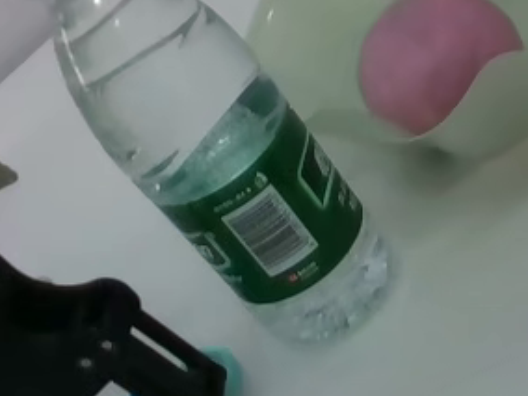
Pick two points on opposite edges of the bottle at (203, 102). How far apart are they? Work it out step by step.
Real size ≈ 5.7 cm
Opposite edges: (119, 165), (256, 63)
Apparent size = √((256 − 119)² + (165 − 63)²) = 171 px
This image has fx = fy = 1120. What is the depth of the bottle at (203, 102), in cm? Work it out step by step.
Distance from the camera = focal length × real size ÷ apparent size = 1120 × 5.7 ÷ 171 = 37.3 cm
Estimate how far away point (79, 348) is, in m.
0.346
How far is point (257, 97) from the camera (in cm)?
37.4
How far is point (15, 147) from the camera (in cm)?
71.3
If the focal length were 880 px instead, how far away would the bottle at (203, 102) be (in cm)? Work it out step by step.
Distance from the camera = focal length × real size ÷ apparent size = 880 × 5.7 ÷ 171 = 29.3 cm
